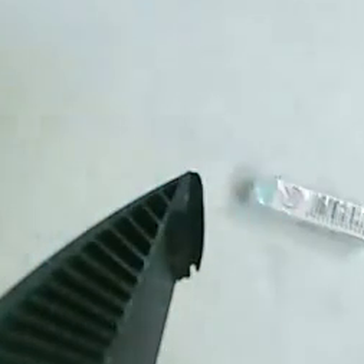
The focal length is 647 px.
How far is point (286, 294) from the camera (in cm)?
28.9
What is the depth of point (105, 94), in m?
0.31
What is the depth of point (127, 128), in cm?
30.5
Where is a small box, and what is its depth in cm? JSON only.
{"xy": [318, 210], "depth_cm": 28.9}
